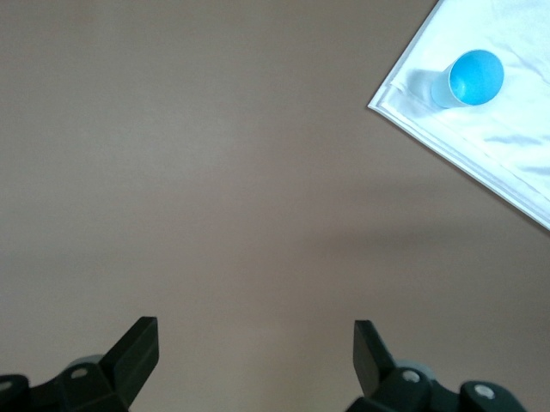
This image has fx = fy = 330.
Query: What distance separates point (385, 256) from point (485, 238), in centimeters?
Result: ~17.4cm.
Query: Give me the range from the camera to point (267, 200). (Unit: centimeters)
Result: ~55.8cm.
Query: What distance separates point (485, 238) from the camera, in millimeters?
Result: ~566mm.
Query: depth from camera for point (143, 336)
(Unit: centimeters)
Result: ~13.5cm.
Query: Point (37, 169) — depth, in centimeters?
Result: ~54.7cm.
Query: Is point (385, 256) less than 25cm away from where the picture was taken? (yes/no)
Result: No.
